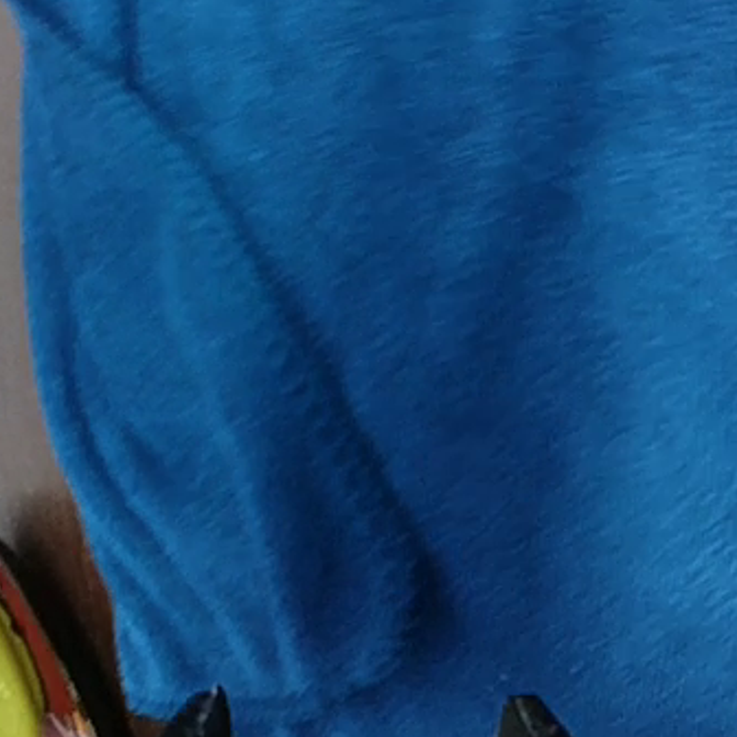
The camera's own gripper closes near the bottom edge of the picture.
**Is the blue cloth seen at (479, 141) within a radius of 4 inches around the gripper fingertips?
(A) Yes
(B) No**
A

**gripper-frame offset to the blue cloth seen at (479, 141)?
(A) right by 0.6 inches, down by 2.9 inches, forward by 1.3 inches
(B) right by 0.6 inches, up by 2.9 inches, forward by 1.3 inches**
B

